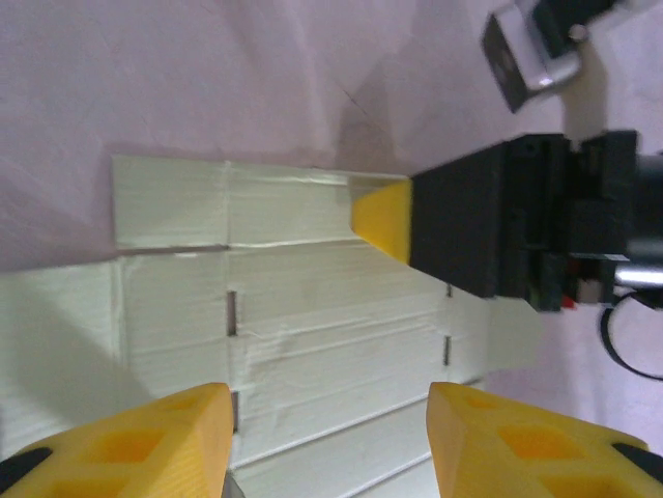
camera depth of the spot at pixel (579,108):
34.8 centimeters
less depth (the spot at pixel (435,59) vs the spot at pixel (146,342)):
The spot at pixel (146,342)
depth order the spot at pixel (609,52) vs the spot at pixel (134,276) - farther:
The spot at pixel (609,52)
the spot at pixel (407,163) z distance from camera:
23.5 centimeters
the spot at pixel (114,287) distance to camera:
15.2 centimeters
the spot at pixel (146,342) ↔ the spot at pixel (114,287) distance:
2.5 centimeters
